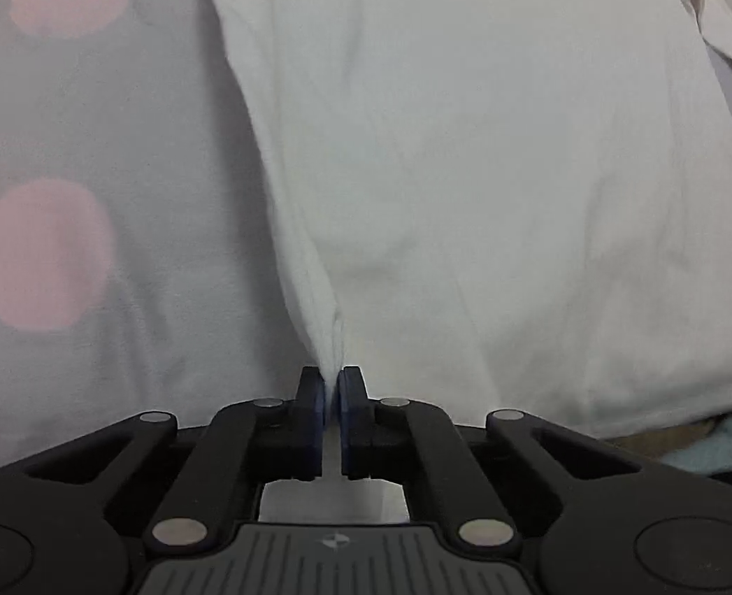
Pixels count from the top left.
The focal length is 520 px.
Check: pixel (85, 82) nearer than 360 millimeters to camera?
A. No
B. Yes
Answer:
B.
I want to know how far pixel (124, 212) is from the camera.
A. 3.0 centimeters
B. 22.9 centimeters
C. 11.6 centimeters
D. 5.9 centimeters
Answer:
B.
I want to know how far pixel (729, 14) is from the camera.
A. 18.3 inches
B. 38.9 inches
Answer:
A.
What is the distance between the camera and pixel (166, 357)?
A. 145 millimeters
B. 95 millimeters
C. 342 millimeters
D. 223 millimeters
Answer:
D.
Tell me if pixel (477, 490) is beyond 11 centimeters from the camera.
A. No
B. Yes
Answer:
A.
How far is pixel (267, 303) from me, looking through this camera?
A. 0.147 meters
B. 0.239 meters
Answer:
B.
